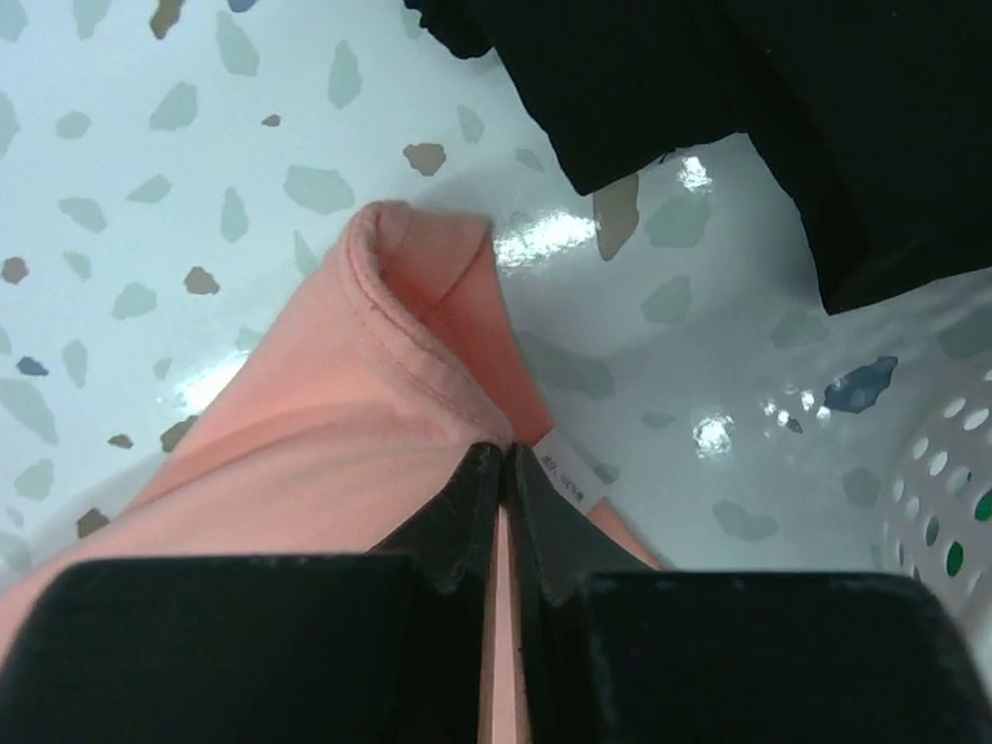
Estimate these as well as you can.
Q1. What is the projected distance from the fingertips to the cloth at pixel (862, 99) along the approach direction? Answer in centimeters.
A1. about 0.7 centimeters

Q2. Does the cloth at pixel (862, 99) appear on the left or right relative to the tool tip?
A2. right

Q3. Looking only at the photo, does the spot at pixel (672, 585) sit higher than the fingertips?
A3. no

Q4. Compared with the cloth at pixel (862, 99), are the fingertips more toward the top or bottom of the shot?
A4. bottom

